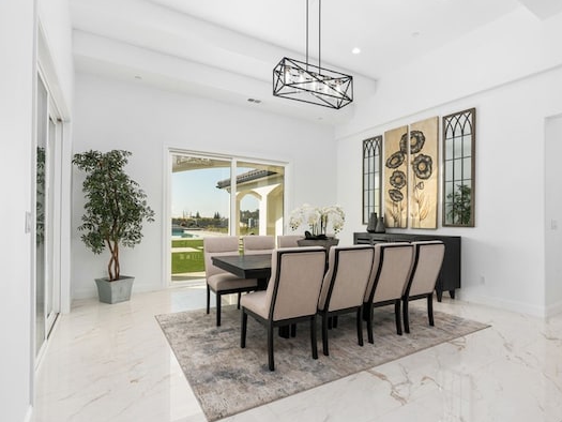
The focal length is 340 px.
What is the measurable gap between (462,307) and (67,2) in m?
5.48

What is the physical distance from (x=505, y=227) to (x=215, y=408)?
388 centimetres

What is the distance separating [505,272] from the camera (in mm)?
3999

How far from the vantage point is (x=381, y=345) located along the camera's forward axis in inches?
112

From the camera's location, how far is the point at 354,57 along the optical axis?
492 centimetres

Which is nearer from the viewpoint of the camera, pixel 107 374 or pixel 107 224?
pixel 107 374

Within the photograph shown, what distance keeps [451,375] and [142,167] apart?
15.2ft

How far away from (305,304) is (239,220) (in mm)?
3581

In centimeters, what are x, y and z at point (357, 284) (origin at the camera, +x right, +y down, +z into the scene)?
(63, 61, 274)

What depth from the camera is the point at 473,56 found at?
426 centimetres

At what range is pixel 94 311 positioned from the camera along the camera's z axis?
402cm

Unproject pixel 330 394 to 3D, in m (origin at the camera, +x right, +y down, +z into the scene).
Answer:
(0.31, 1.15, 2.08)

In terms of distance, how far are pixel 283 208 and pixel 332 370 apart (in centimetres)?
419

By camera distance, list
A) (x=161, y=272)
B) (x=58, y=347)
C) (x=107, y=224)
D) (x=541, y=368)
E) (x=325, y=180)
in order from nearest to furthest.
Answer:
1. (x=541, y=368)
2. (x=58, y=347)
3. (x=107, y=224)
4. (x=161, y=272)
5. (x=325, y=180)

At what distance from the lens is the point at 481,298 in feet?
13.9

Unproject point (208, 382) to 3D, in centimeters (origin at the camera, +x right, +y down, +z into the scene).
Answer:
(-48, 114, 224)

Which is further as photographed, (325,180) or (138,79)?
(325,180)

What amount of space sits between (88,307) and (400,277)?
3.65 metres

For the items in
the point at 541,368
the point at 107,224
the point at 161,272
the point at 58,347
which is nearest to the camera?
the point at 541,368

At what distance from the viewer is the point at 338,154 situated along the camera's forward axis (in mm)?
6862

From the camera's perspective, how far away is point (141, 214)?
4.54m

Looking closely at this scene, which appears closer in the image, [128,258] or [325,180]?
[128,258]

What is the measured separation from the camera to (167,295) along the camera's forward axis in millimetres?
4826
